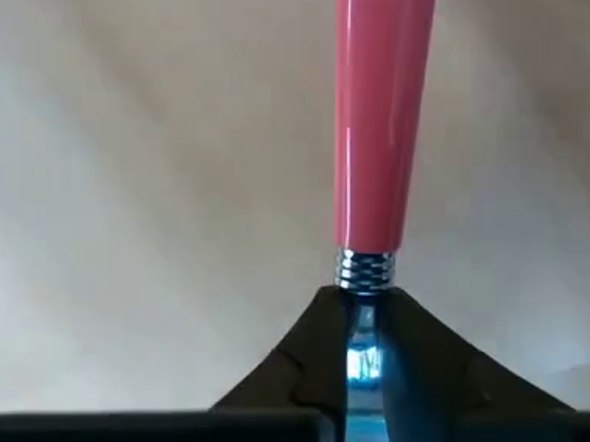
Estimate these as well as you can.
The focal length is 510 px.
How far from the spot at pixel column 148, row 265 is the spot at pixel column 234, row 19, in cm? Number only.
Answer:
6.6
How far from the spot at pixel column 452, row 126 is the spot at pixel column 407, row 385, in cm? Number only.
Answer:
6.0
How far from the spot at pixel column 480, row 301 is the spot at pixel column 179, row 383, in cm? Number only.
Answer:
8.9
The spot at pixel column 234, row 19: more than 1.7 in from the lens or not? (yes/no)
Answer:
Yes
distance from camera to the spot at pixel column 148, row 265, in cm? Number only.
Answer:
13.4
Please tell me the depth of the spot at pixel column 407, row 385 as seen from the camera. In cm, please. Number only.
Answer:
7.3
